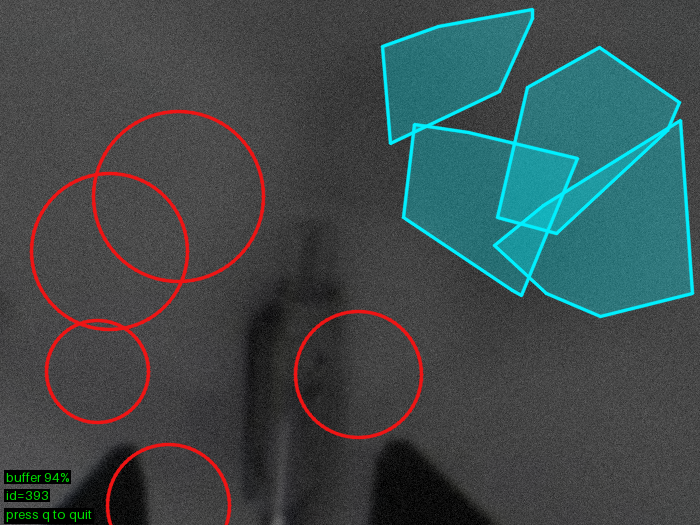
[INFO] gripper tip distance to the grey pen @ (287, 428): 16 mm.
